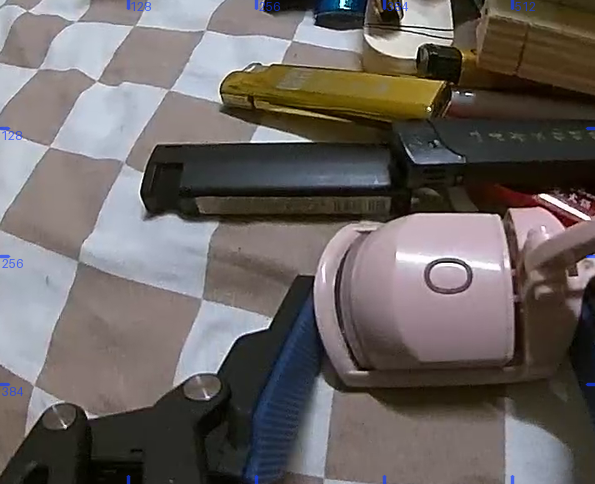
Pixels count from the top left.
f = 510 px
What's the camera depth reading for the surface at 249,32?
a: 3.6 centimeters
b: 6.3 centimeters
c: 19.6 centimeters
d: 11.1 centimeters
c
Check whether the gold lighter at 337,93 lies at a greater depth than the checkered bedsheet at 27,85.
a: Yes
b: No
b
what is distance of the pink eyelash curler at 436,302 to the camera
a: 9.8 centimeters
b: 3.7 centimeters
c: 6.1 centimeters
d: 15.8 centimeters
a
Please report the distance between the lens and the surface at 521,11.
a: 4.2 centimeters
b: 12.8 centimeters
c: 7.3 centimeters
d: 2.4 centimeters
b
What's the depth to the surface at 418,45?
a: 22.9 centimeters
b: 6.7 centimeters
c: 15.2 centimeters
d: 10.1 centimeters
c
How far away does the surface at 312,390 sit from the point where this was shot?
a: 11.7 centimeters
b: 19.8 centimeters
a
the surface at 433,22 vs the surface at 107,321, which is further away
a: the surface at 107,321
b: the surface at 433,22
b
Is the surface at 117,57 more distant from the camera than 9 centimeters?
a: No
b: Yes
b
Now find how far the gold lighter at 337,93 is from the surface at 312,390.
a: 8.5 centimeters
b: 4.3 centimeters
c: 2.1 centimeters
a
